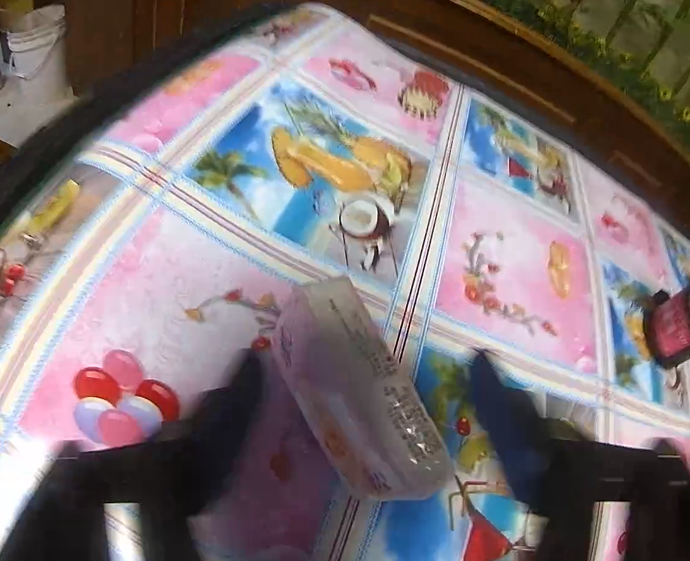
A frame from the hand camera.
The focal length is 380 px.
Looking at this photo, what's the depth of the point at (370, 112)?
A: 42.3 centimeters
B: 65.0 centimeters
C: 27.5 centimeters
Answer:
C
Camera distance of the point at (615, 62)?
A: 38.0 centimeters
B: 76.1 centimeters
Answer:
B
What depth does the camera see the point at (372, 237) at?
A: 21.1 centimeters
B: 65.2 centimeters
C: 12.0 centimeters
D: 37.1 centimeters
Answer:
A
